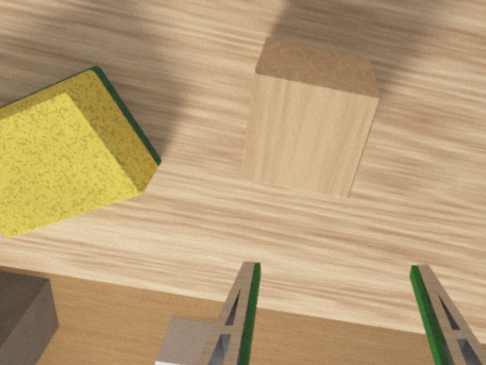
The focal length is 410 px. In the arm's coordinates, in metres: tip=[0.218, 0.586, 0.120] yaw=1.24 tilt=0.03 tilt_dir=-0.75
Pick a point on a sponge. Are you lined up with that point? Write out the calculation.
Sponge: at (53, 155)
Going straight down, the gripper lands at: (328, 157)
Gap right in the image ~ -0.138 m
Gap up in the image ~ -0.014 m
Image right, in the arm's axes = (cos(yaw), sin(yaw)) = (cos(1.24), sin(1.24)) = (0.325, 0.946)
Image up, in the arm's axes = (-sin(yaw), cos(yaw)) = (-0.946, 0.325)
Move = gap right * image right + gap up * image up = -0.138 * (0.325, 0.946) + (-0.014) * (-0.946, 0.325) = (-0.032, -0.135) m
Target = tip + move = (0.218, 0.586) + (-0.032, -0.135) = (0.186, 0.451) m
Distance to move = sqrt((-0.032)**2 + (-0.135)**2) = 0.139 m
Lined up (within 0.02 m)? 0.139 >= 0.02, so no
